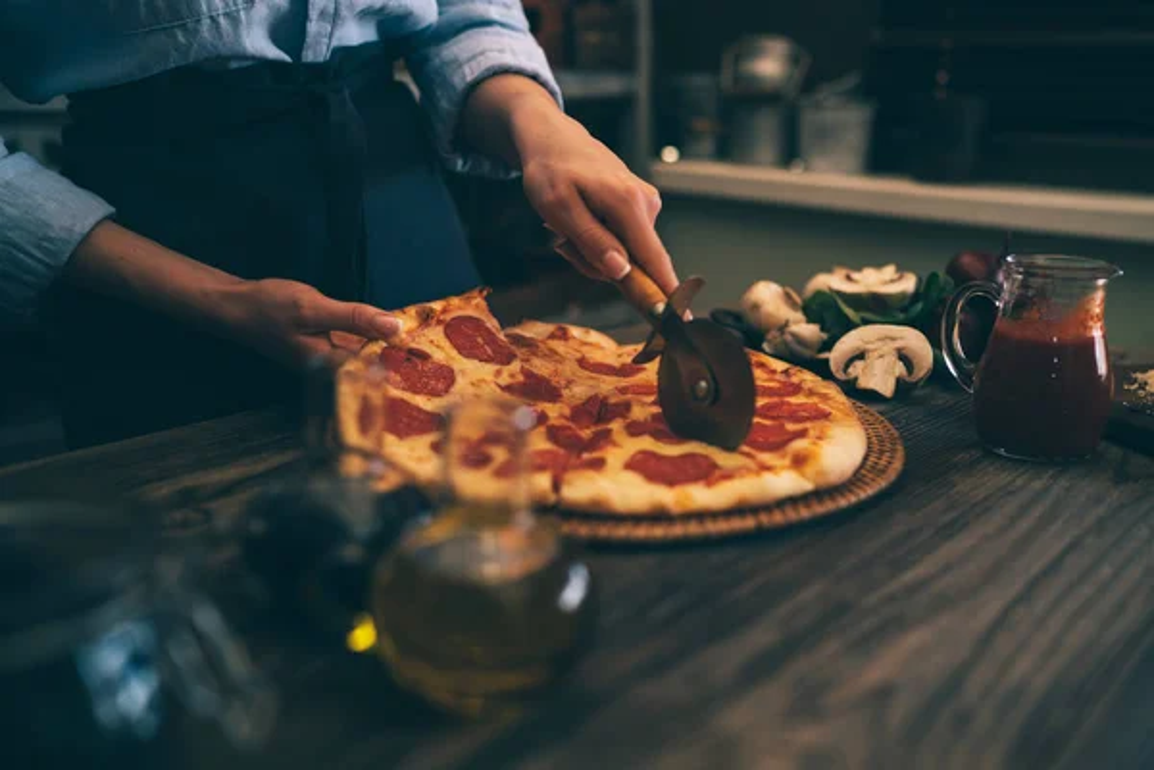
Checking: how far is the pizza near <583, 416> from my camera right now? 35.3 inches
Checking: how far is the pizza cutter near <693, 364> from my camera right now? 33.3 inches
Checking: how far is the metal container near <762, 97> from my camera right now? 79.6 inches
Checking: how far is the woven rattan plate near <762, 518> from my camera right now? 30.6 inches
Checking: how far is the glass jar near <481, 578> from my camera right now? 24.4 inches
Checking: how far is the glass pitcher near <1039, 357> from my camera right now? 33.4 inches
